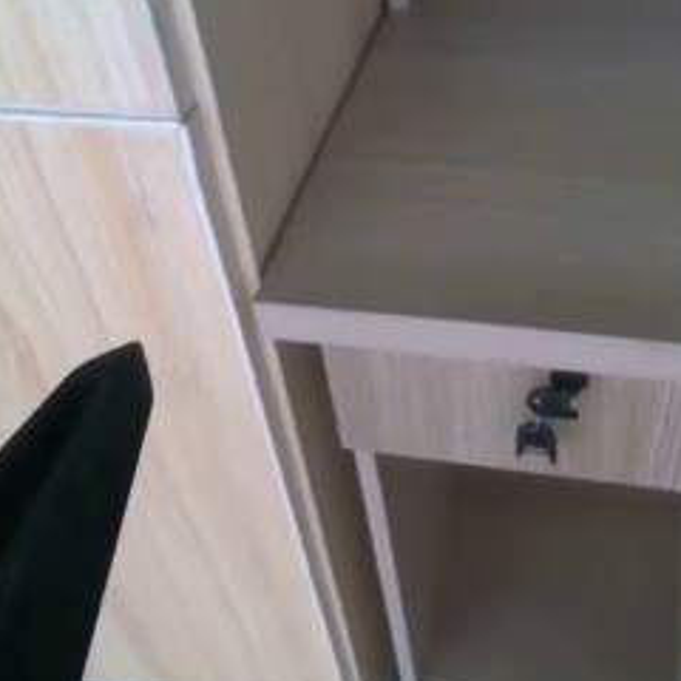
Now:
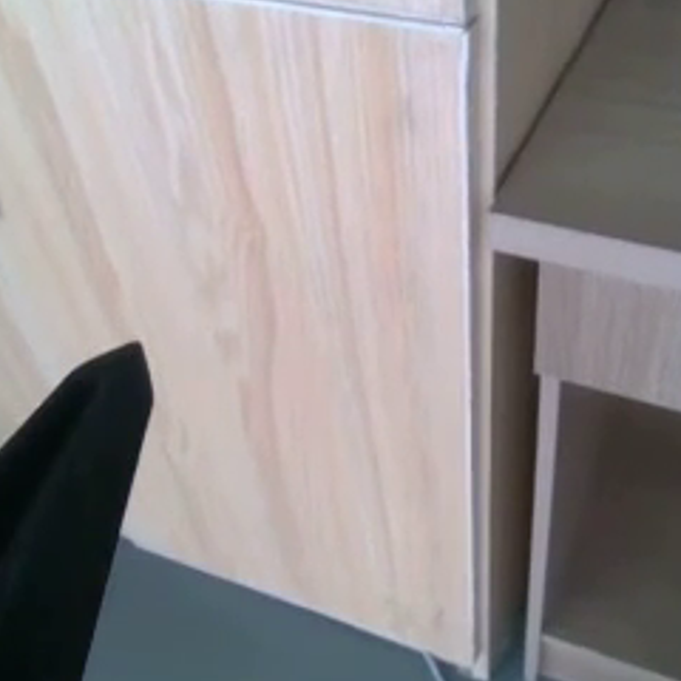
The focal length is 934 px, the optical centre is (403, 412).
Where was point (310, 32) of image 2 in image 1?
[22, 139]
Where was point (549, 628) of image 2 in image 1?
[425, 679]
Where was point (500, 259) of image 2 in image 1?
[281, 346]
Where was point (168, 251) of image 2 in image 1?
out of view
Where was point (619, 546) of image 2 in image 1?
[486, 579]
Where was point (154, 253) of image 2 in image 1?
out of view
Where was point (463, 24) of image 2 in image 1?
[179, 117]
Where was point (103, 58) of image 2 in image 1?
out of view
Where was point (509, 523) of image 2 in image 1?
[360, 587]
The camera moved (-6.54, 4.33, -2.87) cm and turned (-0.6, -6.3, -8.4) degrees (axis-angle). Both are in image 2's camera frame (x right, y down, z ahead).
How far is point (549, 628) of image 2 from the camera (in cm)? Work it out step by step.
Same point in image 1: (425, 679)
Lens distortion: small
With the camera's turn undone = (425, 679) rotated by (0.6, 6.3, 8.4) degrees = (489, 678)
Parallax in x = 489 - 549 = -60 px
Pixels from centre = 489 - 403 = 86 px
Depth = (focal length * move right - pixels from centre * move ahead) / parallax = (934 * (-6.54) - 86 * (-2.87)) / (-60) = (-6108.36 - (-246.82)) / (-60) = -5861.54 / (-60) = 97.7 cm
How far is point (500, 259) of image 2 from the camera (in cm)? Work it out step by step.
Same point in image 1: (281, 346)
Lens distortion: small
With the camera's turn undone = (281, 346) rotated by (0.6, 6.3, 8.4) degrees = (396, 327)
Parallax in x = 396 - 500 = -104 px
Pixels from centre = 396 - 403 = -7 px
Depth = (focal length * move right - pixels from centre * move ahead) / parallax = (934 * (-6.54) - (-7) * (-2.87)) / (-104) = (-6108.36 - 20.09) / (-104) = -6128.45 / (-104) = 58.9 cm
